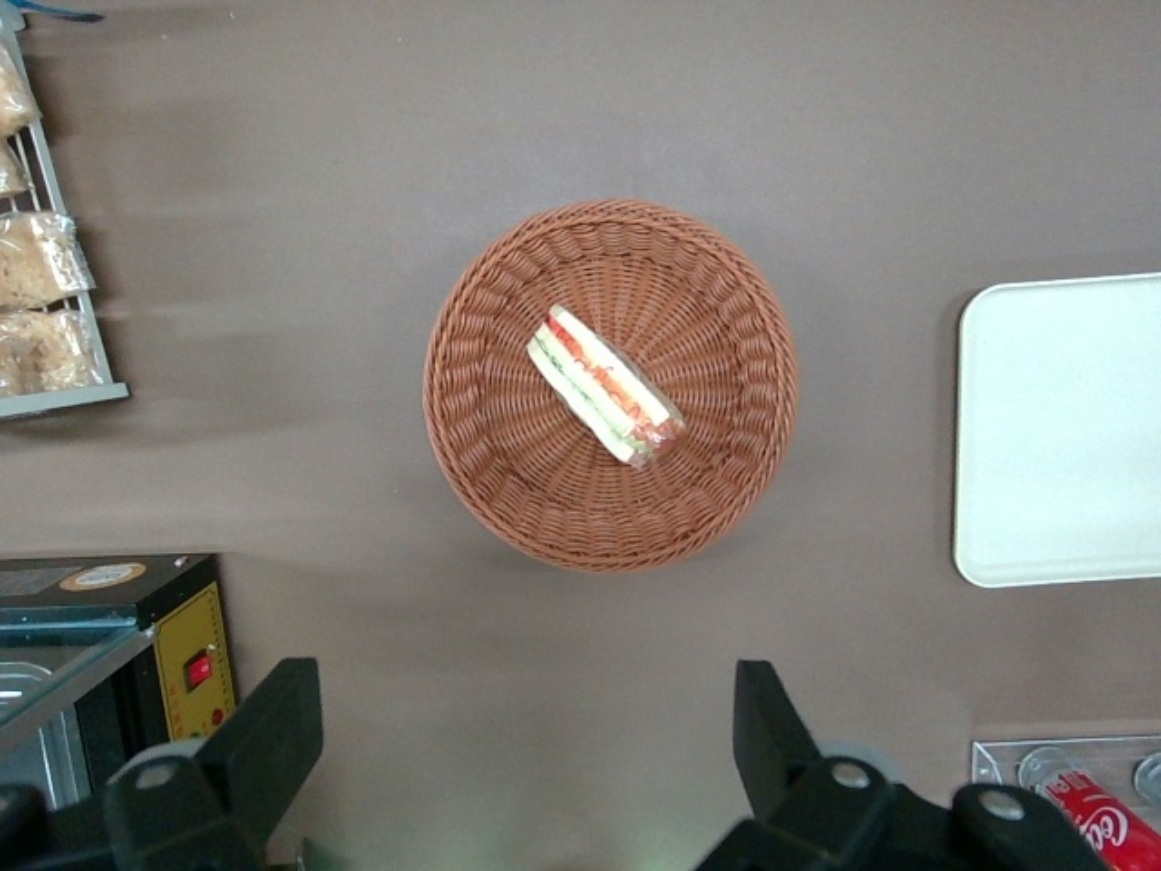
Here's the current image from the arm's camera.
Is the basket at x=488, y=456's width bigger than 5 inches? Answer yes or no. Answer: yes
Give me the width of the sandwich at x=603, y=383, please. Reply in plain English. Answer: Edge to edge, the sandwich at x=603, y=383 spans 2.2 inches.
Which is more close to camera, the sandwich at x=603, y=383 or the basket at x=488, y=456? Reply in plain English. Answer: In the comparison between the sandwich at x=603, y=383 and the basket at x=488, y=456, the closer to the camera is the sandwich.
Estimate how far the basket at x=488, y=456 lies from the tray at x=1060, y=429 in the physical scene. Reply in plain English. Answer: From the tray at x=1060, y=429 to the basket at x=488, y=456 it is 19.4 inches.
